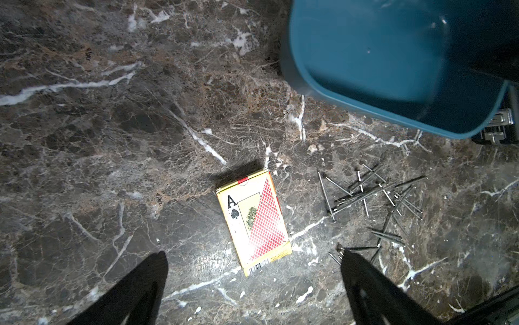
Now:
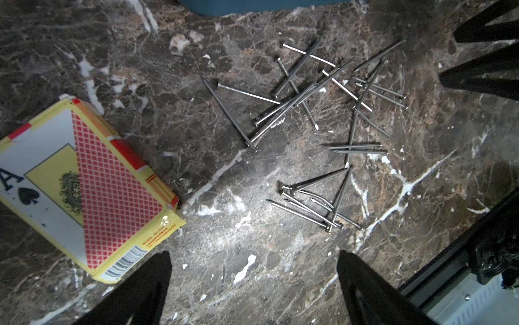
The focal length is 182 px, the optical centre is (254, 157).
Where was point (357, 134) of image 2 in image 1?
[388, 227]
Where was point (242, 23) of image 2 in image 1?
[344, 146]
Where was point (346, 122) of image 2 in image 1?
[384, 217]
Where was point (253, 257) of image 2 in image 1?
[311, 288]
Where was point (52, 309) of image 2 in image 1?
[204, 281]
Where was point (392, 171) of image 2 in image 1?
[404, 259]
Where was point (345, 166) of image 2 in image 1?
[377, 245]
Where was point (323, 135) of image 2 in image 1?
[369, 221]
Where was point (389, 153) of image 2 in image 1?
[405, 246]
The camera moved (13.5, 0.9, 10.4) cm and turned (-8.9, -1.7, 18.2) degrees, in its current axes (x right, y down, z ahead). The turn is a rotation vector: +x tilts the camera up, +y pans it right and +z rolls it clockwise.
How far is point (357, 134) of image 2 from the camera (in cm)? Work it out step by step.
In image 1: (388, 227)
Lens distortion: small
Corrected for the turn = (388, 227) rotated by (8.9, 1.7, -18.2) degrees = (403, 153)
Disparity in x = 403 − 357 = 46 px
Pixels from centre = 403 − 254 = 149 px
Depth = (focal length × move right − pixels from centre × move ahead) / disparity = (182 × 13.5 − 149 × 10.4) / 46 = (2457 − 1549.6) / 46 = 907.4 / 46 = 19.7 cm
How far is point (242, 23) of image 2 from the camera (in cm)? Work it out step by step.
In image 1: (344, 146)
Lens distortion: small, but non-square pixels can throw off triangulation
Estimated depth ≈ 15.8 cm
